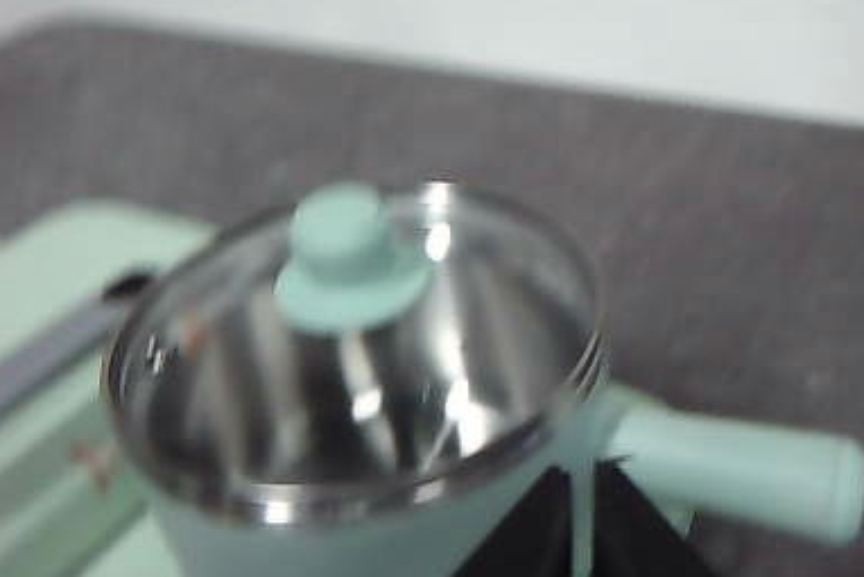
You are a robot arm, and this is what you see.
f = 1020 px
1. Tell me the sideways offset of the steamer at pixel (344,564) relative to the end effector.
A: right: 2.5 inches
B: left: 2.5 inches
B
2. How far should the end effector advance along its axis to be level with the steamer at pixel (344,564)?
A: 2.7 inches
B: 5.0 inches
B
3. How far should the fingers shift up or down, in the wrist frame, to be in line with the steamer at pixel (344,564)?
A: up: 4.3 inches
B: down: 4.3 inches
B
